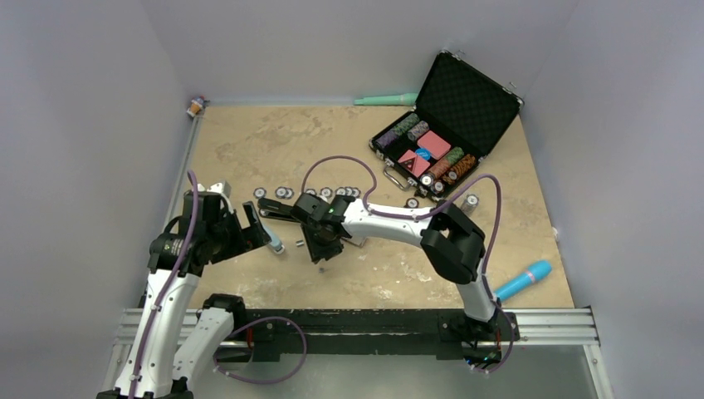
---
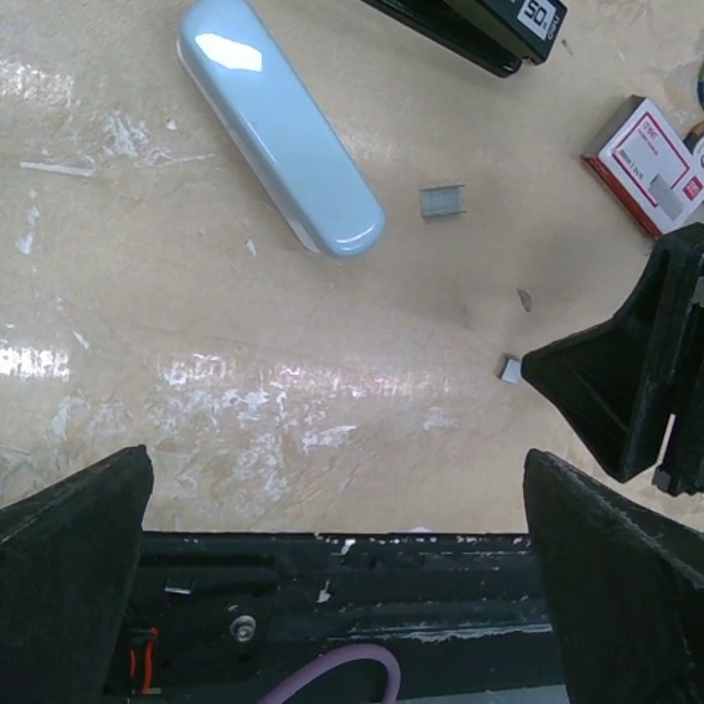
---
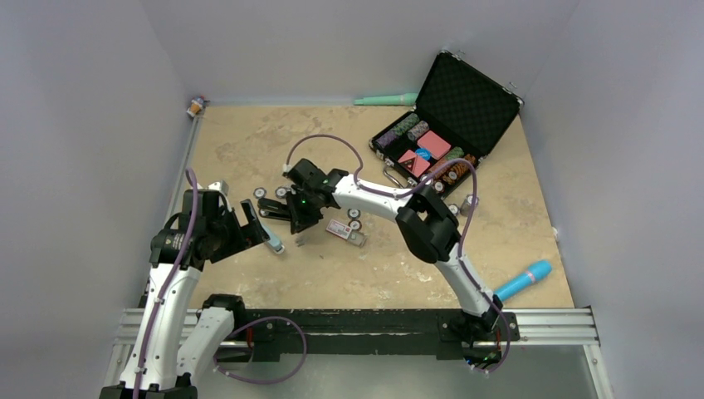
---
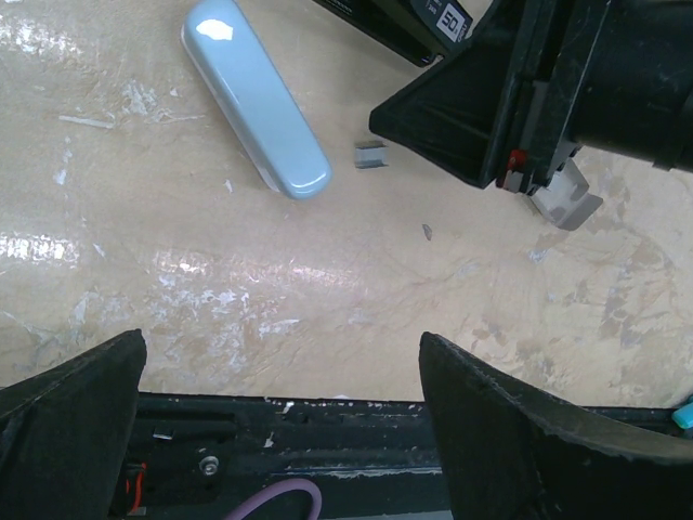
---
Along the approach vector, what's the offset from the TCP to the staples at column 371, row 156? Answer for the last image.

0.171 m.

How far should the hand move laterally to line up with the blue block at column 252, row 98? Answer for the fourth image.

Left: 0.018 m.

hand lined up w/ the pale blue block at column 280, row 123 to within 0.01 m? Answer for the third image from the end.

No.

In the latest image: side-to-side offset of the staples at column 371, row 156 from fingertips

Right: 0.050 m.

